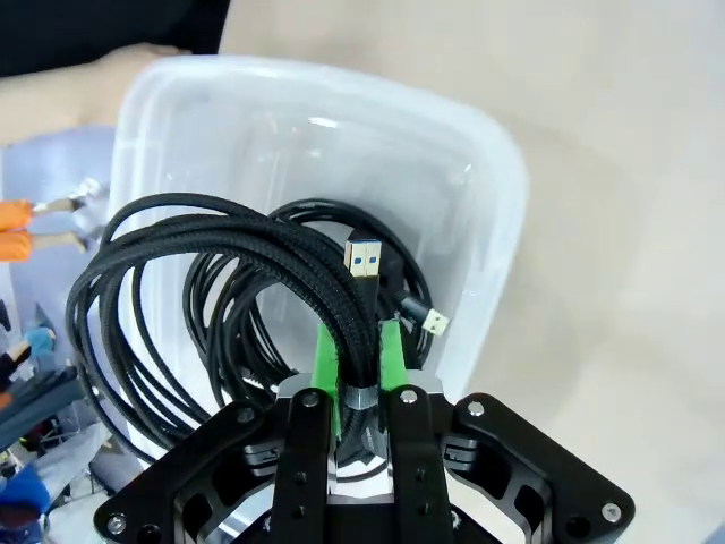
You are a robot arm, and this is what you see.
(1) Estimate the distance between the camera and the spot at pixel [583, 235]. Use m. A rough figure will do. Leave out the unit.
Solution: 0.23
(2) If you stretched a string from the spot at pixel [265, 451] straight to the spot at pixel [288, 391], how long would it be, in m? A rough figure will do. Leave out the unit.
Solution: 0.02
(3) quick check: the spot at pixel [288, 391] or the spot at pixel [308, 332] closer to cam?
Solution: spot at pixel [288, 391]
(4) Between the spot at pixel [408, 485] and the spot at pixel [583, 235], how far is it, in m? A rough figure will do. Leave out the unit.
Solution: 0.21
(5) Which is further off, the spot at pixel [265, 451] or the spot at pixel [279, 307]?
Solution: spot at pixel [279, 307]
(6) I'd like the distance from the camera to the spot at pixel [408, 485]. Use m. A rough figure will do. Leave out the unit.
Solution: 0.08
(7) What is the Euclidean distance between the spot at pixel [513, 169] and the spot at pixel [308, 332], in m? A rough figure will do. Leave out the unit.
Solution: 0.22
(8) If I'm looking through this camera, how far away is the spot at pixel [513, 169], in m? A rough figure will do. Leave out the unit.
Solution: 0.13
